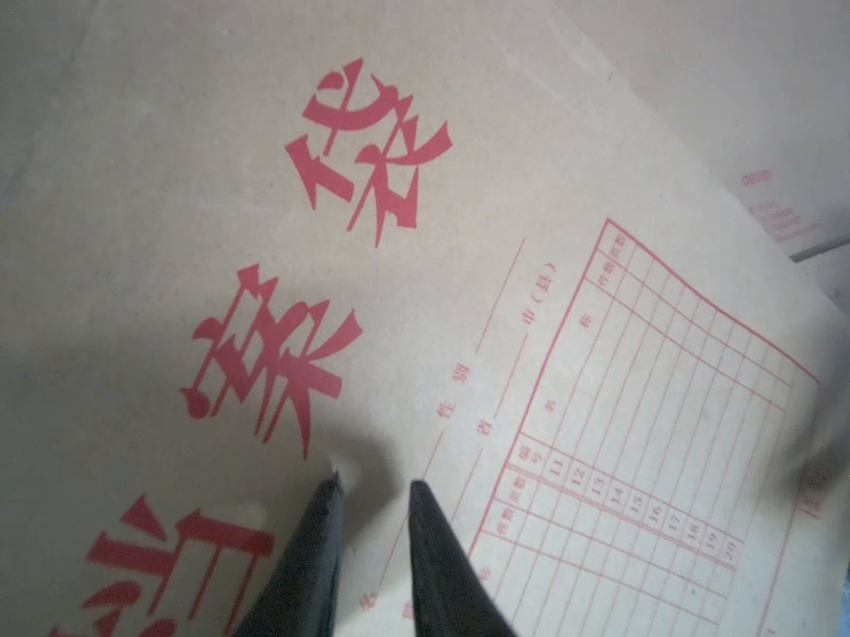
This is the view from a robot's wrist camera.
How far must the jaws travel forward to reach the level of the ruled grid seen at (644, 419)? (Unit: centimetres) No need to be exact.
~3 centimeters
To center the gripper on the ruled grid seen at (644, 419), go left or right?
right
